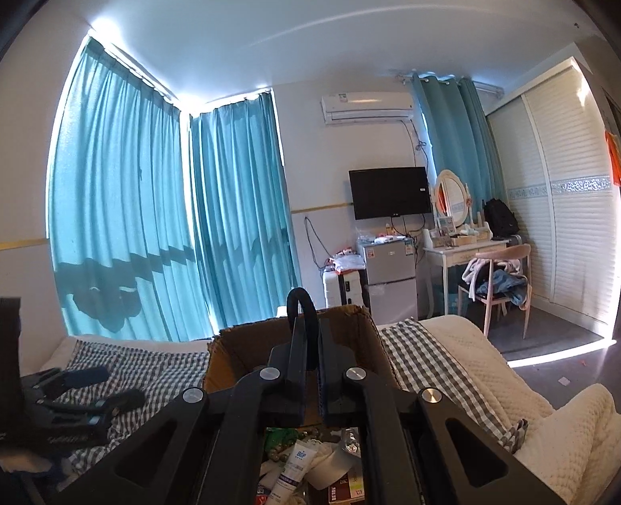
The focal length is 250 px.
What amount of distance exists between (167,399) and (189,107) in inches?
106.72

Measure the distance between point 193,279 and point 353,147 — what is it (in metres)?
1.911

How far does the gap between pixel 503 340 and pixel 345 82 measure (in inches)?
107.49

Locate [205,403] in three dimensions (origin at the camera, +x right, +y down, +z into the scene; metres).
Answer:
(-0.032, 0.045, 0.060)

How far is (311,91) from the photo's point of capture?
2.103 meters

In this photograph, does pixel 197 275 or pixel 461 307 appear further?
pixel 197 275

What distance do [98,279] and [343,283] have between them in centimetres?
160.6

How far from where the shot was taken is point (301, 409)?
0.216ft

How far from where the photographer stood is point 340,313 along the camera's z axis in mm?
340

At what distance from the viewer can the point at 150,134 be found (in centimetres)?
150.9

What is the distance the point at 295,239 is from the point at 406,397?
2.170 metres

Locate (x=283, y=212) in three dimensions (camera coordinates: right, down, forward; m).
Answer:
(-0.248, -0.369, 2.246)

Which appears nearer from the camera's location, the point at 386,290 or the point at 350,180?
the point at 386,290

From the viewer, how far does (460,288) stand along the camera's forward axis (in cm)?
164.8

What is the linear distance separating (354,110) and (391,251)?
4.303 ft

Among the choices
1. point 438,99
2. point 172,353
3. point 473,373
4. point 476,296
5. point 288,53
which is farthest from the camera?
point 438,99

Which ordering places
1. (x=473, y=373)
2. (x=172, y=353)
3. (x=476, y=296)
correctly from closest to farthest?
(x=473, y=373), (x=172, y=353), (x=476, y=296)

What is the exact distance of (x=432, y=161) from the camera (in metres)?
2.087

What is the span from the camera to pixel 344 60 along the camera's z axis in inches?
70.20

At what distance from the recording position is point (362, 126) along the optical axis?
2.103m

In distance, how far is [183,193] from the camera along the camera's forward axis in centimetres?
208.1

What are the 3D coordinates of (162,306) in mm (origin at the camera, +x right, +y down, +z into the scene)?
(-1036, 369, 1489)

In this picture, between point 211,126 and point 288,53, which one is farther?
point 211,126
